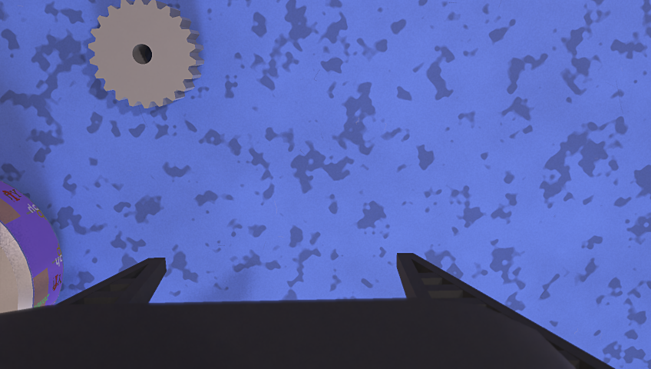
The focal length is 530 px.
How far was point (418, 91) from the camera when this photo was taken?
23.5cm

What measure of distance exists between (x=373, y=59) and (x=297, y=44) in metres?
0.034

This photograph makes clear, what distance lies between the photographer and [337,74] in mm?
234

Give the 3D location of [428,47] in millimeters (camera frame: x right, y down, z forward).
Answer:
(45, -60, 231)

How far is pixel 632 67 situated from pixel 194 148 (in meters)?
0.198

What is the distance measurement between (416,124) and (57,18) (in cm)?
16.3

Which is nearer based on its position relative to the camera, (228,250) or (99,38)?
(99,38)

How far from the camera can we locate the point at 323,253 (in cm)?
25.3

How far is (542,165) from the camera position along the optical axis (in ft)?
0.797

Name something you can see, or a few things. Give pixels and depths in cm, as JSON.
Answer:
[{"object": "gear", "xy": [130, 49], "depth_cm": 21.6}]

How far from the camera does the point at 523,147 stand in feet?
0.790

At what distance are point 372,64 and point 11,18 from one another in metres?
0.157

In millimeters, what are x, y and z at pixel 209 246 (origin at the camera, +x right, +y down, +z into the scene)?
(-55, 29, 252)

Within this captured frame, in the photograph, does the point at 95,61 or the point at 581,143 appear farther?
the point at 581,143

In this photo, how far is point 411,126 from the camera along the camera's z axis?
239 millimetres

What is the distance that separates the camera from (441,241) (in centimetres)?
25.2

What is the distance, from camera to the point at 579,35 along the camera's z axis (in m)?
0.229
